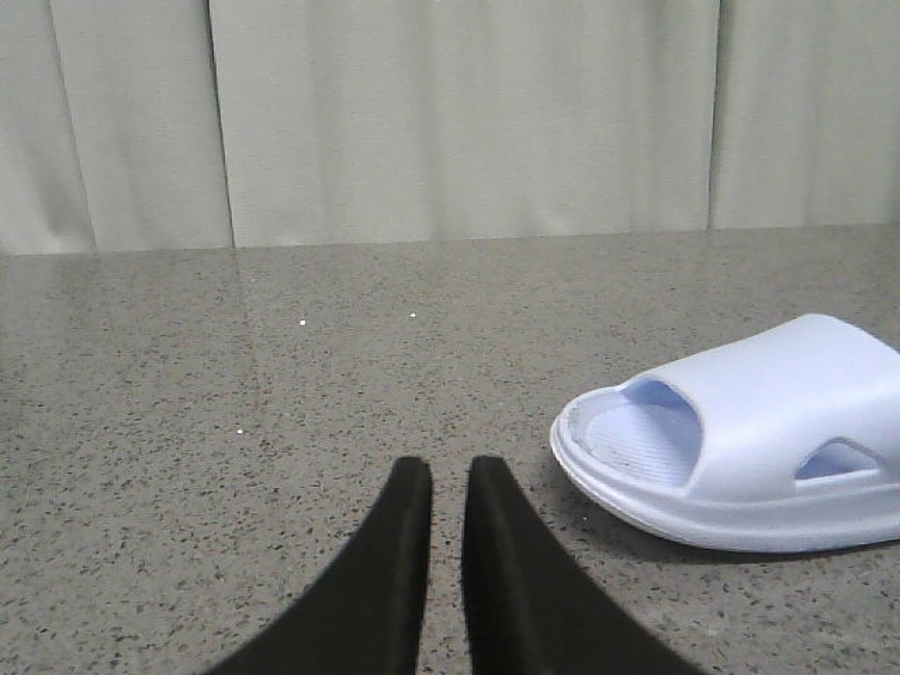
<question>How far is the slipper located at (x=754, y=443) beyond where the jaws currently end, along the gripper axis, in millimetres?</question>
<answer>105mm</answer>
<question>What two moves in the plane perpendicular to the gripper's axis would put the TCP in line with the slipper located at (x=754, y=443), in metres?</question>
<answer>right: 0.104m and down: 0.052m</answer>
